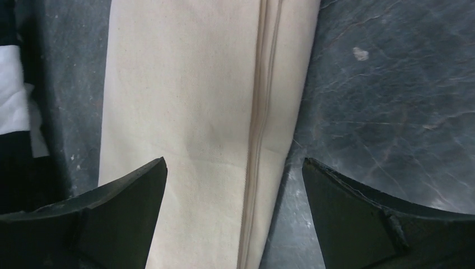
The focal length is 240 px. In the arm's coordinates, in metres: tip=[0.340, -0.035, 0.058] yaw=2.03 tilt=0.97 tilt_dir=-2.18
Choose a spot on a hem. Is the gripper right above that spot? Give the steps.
Hem: pixel (236, 168)
Where the gripper would land: (255, 156)
Offset right in the picture ≈ -0.012 m
Offset up in the picture ≈ -0.009 m
Picture right, in the arm's axes = (cos(yaw), sin(yaw)) = (cos(2.03), sin(2.03)) = (-0.443, 0.896)
Picture up, in the arm's axes = (-sin(yaw), cos(yaw)) = (-0.896, -0.443)
Move = offset right × picture right + offset up × picture up = -0.012 × (-0.443, 0.896) + (-0.009) × (-0.896, -0.443) = (0.013, -0.007) m
New position = tip + move = (0.340, -0.035) + (0.013, -0.007) = (0.353, -0.042) m
Distance to move = √(0.013² + (-0.007)²) = 0.015 m
Lined up (within 0.02 m)? 0.015 < 0.02, so yes
